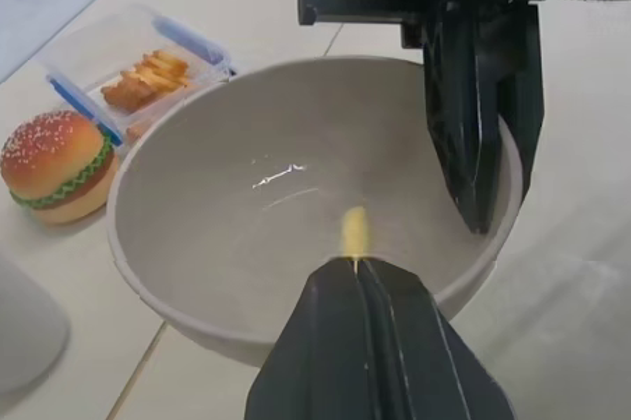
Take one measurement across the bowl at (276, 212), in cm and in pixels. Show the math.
Physical size ≈ 11.9 cm
Edge pixels: (113, 254), (516, 153)
Apparent size = sqrt((516 - 113)^2 + (254 - 153)^2) = 415 px
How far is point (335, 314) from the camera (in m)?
0.072
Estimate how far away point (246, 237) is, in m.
0.207
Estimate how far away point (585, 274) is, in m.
0.342
